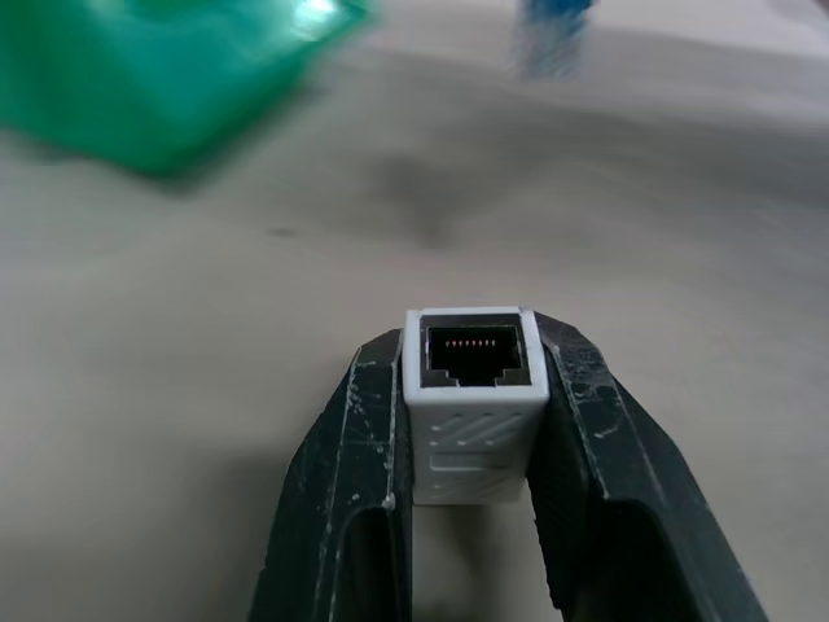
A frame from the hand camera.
Operator: To pick up the white coupler, how wide is it across?
Robot: 1.9cm
Operator: In the real world, how long is the white coupler?
Robot: 3.4cm
